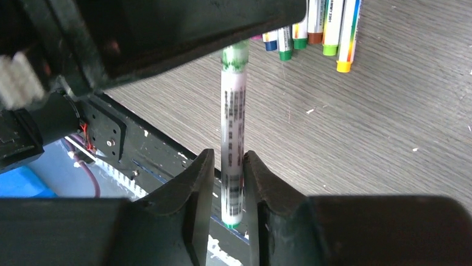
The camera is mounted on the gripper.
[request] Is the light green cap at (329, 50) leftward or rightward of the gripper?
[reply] right
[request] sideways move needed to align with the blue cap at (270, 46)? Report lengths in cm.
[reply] right 3.2 cm
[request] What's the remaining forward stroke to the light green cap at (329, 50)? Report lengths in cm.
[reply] approximately 7.2 cm
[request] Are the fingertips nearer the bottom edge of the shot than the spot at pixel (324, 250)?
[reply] no
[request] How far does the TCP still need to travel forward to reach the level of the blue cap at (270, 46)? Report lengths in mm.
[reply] approximately 92 mm
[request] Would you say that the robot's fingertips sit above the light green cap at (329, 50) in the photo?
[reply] no
